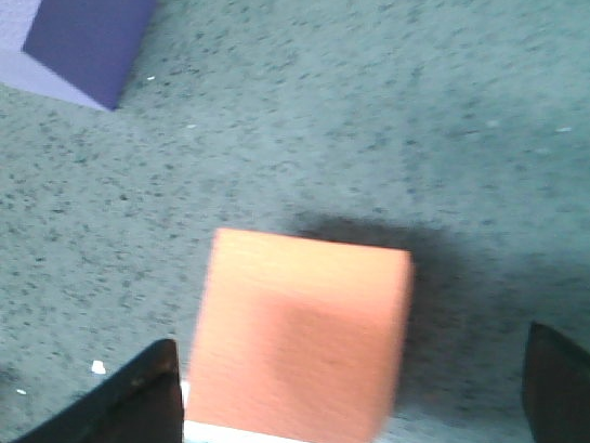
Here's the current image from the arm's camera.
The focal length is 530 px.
For the fingers to line up with the orange cube at (301,325), the hand should shift 15 mm to the left.
From the end effector fingertips to the purple cube at (70,31) it is 175 mm.
The estimated depth of the orange cube at (301,325) from the camera is 157 mm.
